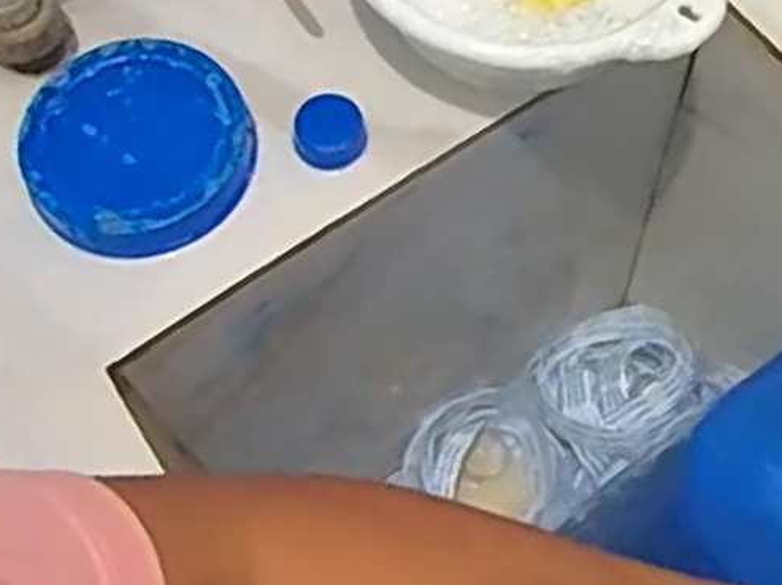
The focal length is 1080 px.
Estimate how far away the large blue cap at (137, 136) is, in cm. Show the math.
Endpoints: (16, 149), (257, 149)
Physical size: about 13.1 cm
Size in pixels = 257 - 16 = 241 px
Depth = focal length * physical size / size in pixels = 1080 * 13.1 / 241 = 58.7 cm
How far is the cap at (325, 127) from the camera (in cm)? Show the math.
Endpoints: (329, 93), (329, 172)
Physical size: about 4.3 cm
Size in pixels = 172 - 93 = 79 px
Depth = focal length * physical size / size in pixels = 1080 * 4.3 / 79 = 58.8 cm
